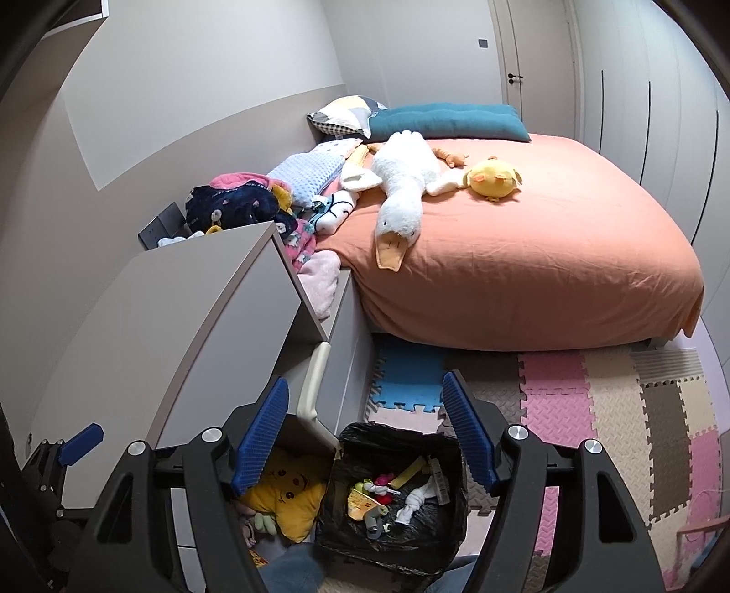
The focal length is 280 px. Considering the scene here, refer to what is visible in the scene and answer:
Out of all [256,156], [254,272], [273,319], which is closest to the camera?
[254,272]

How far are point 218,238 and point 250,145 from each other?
0.847m

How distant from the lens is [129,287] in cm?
42.5

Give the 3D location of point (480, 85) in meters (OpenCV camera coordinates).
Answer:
(1.106, -2.142, 1.889)

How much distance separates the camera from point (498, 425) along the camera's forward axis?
0.263 ft

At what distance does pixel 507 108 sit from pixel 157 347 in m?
2.287

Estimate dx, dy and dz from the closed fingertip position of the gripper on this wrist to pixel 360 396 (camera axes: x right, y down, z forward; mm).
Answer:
(-17, 262, 779)

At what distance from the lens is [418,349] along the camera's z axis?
3.527 ft

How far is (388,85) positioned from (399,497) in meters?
3.025

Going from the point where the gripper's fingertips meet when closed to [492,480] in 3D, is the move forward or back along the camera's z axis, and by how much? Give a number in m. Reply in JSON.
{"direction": "back", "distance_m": 0.068}

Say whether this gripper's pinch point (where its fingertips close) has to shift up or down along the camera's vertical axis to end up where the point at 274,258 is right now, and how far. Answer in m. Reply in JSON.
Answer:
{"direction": "up", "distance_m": 0.118}

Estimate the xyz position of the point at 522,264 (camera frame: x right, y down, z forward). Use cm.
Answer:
(44.7, -12.2, 70.4)

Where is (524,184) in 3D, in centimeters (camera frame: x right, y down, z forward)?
(65.4, -50.7, 94.0)

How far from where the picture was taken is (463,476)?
1.794 feet

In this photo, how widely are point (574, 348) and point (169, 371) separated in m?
1.190

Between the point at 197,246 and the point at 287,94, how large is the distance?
1370 mm

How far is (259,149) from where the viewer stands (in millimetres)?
1070

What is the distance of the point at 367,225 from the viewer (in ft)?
2.881

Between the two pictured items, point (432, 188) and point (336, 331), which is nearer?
point (336, 331)

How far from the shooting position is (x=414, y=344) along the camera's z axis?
3.587 feet

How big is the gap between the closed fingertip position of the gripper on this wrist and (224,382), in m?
0.272

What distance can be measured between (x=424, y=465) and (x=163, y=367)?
2.461 feet

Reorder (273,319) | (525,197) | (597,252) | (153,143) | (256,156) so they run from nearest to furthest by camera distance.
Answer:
(273,319)
(153,143)
(597,252)
(525,197)
(256,156)

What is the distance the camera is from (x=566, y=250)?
670 millimetres

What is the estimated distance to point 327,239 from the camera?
2.814ft

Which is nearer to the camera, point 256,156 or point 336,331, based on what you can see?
point 336,331

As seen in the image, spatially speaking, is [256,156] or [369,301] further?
[256,156]
